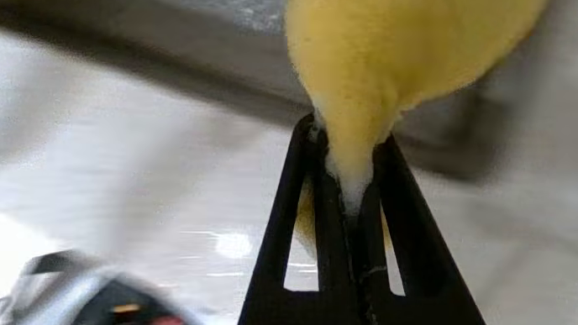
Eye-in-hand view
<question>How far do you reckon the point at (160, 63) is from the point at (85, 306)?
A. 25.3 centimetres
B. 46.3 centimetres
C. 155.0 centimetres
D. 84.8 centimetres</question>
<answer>D</answer>
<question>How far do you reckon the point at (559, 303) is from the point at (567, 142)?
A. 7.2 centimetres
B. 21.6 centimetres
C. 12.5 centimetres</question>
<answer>A</answer>
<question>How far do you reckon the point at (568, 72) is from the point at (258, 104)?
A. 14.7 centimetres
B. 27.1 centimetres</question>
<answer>A</answer>
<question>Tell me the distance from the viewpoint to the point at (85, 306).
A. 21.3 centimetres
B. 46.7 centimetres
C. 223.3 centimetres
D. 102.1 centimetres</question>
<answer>D</answer>
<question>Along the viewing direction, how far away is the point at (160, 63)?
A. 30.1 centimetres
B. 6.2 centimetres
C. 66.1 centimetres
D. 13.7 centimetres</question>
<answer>A</answer>
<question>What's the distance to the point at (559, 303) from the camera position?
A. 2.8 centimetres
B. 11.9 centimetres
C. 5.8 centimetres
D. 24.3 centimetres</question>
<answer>D</answer>
